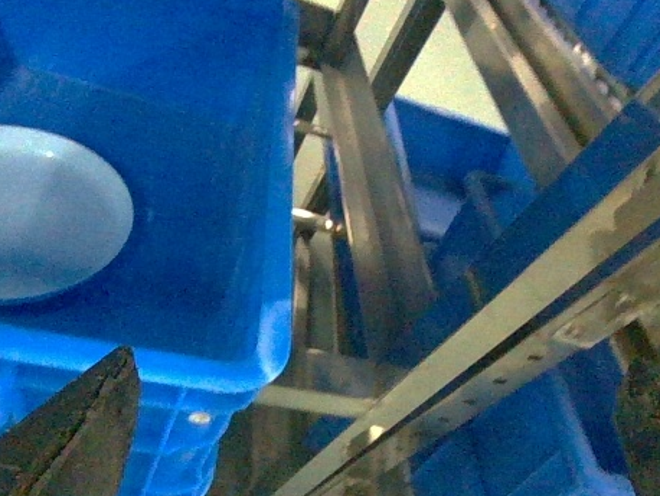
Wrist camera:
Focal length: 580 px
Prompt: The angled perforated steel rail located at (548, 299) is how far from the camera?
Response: 36.1 cm

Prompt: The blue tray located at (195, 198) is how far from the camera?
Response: 55.5 cm

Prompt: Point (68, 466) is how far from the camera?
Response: 7.5 cm

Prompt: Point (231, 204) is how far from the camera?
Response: 55.6 cm

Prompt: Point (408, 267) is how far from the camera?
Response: 58.9 cm

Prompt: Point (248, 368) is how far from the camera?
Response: 24.9 cm

